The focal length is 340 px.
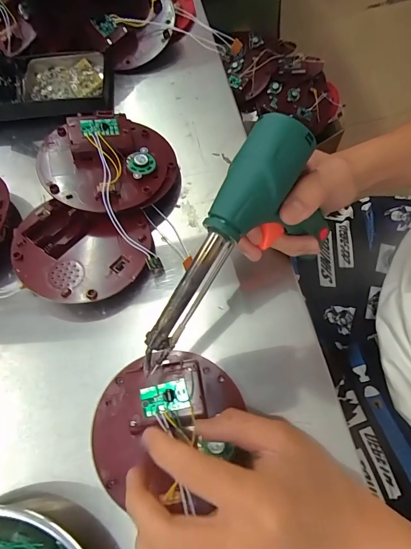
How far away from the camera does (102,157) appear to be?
0.322 metres

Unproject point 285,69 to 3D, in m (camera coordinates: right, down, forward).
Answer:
(0.175, -0.451, 0.763)

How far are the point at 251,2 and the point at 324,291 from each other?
2.987ft

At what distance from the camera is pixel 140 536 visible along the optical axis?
18.2cm

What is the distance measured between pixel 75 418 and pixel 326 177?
10.53 inches

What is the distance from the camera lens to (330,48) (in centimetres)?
162.0

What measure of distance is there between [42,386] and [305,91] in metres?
0.782

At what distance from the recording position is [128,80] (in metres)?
0.422

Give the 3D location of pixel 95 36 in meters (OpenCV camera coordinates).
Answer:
(-0.141, -0.301, 0.432)

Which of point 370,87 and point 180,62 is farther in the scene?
point 370,87

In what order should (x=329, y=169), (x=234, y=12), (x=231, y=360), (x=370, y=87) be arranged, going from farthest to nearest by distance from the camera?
(x=370, y=87), (x=234, y=12), (x=231, y=360), (x=329, y=169)

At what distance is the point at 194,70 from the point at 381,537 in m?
0.476

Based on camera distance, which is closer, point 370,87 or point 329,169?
point 329,169

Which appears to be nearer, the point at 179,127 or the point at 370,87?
the point at 179,127

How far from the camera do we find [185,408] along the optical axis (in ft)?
0.837

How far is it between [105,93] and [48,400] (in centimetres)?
34.3

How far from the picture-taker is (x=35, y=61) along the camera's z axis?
403 millimetres

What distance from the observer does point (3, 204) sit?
1.065ft

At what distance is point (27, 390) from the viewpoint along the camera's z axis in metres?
0.286

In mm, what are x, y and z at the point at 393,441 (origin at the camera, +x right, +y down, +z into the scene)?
(210, 187, 383)

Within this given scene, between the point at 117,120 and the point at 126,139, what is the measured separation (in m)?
0.025

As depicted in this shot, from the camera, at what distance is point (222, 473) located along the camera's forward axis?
188mm

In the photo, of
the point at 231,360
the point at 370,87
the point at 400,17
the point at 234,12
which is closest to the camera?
the point at 231,360
